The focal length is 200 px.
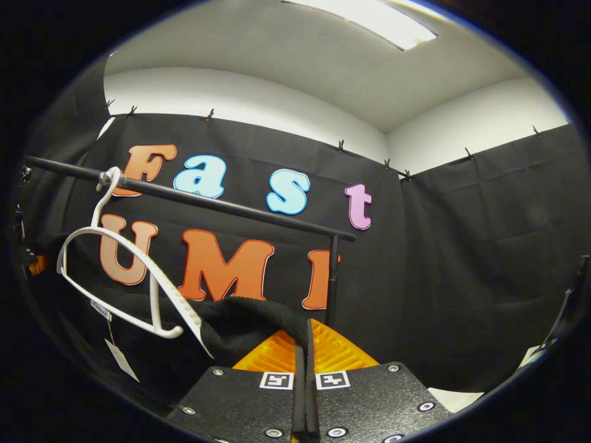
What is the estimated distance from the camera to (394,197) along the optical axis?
1184 mm

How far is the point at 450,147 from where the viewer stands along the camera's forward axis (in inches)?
53.71

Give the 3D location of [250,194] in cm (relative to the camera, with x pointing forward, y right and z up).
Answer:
(84.4, -19.9, 13.4)

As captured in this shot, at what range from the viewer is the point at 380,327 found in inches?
34.66

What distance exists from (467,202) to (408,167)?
45.99 inches

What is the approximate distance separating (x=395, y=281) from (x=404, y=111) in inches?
86.78

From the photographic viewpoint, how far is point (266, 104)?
62.76 inches

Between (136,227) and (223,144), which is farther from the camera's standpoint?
(223,144)

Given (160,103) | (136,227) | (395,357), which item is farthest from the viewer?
(160,103)

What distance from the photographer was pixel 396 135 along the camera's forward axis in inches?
81.23

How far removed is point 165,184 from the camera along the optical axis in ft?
2.341

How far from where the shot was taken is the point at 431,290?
0.902m

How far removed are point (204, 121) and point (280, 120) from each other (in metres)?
0.914

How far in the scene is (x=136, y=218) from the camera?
62.5 cm

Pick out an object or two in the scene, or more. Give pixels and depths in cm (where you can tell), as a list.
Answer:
- black rail [194,198]: 24.7 cm
- garment [250,320]
- hanger [120,277]

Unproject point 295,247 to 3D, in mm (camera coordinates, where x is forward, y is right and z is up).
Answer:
(852, 1, -126)

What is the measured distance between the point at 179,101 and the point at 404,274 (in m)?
2.372

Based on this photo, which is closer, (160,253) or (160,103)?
(160,253)
